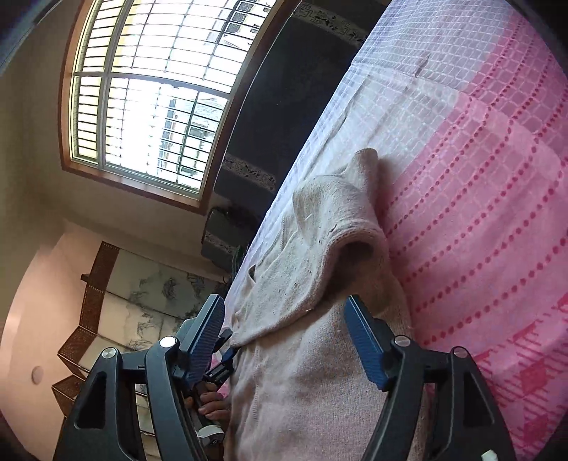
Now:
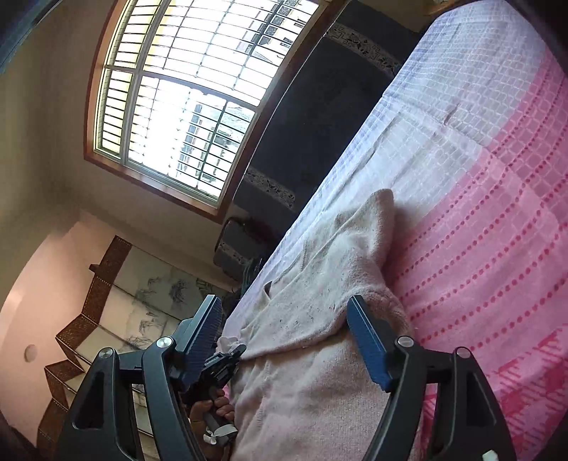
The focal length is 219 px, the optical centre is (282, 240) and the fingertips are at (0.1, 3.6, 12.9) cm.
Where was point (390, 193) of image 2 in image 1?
[373, 151]
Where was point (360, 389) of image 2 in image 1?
[351, 371]
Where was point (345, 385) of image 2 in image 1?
[334, 367]
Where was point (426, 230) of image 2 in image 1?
[407, 185]
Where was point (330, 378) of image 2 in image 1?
[318, 361]
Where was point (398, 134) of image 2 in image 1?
[368, 96]
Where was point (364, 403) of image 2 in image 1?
[357, 387]
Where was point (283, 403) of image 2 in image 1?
[276, 392]
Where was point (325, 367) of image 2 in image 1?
[311, 349]
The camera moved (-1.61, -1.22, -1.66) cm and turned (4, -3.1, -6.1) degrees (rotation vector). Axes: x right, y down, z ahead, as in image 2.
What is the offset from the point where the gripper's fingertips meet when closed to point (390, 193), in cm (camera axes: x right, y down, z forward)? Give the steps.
Match in image 1: (373, 151)
Lens distortion: too large to triangulate
Depth ≈ 19.1 cm
Right of the camera ≈ 10.5 cm
Down from the camera ≈ -4.6 cm
Offset = (right, down, depth) − fingertips = (10.5, -4.6, 19.1) − (0.1, 3.6, 12.9) = (10.4, -8.2, 6.2) cm
Between the fingers? no
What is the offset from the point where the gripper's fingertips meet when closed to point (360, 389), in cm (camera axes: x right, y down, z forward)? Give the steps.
Match in image 1: (351, 371)
Lens distortion: too large to triangulate
Depth ≈ 12.4 cm
Right of the camera ≈ 5.6 cm
Down from the camera ≈ 10.8 cm
Offset = (right, down, depth) − fingertips = (5.6, 10.8, 12.4) − (0.1, 3.6, 12.9) = (5.5, 7.2, -0.5) cm
Between the fingers? no
